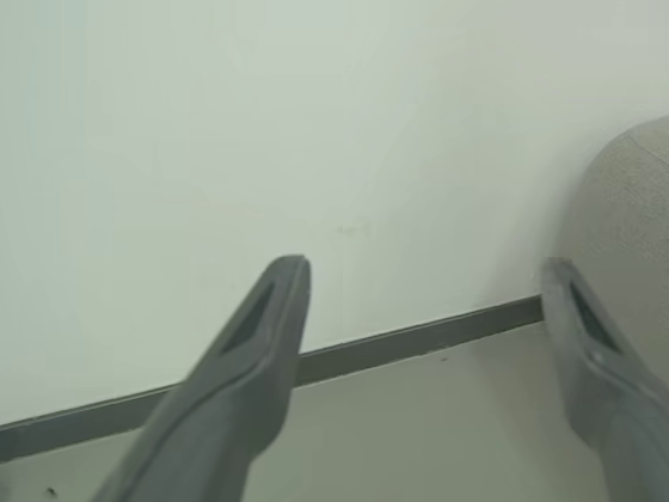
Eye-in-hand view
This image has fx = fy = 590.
The distance between the lens and pixel x=37, y=98 is 495 mm.
The 3D distance between pixel x=91, y=43 and pixel x=332, y=253 comes to 301 mm.
Seen from the camera, pixel x=314, y=54 lies at a depth of 528 mm.
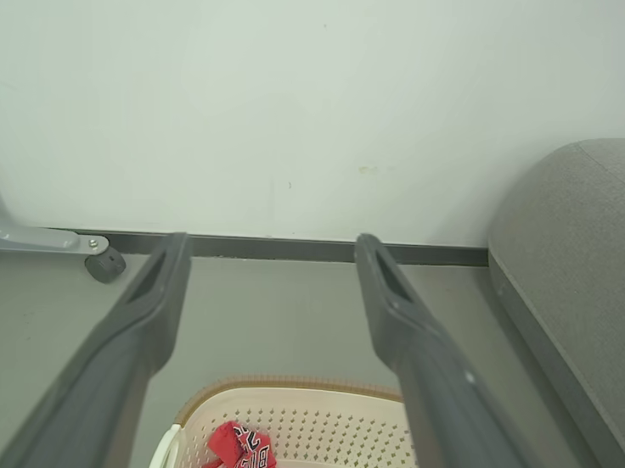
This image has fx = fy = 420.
The distance between the lens and pixel x=19, y=307 is 589 mm.
The 3D distance between pixel x=529, y=75 and pixel x=125, y=160 comes to 624 mm.
Seen from the camera, pixel x=284, y=390 lies at a depth of 440 mm.
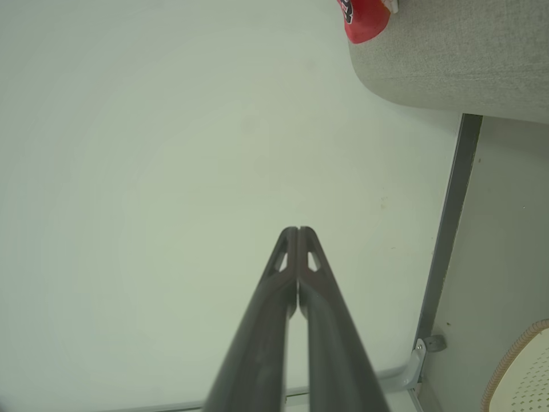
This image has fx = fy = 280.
The distance between the lens and pixel x=457, y=71 is 203 mm.
The 3D distance between pixel x=393, y=345 and pixel x=28, y=115 comes to 1046 mm.
Seen from the camera, pixel x=406, y=382 lies at a depth of 800 mm.
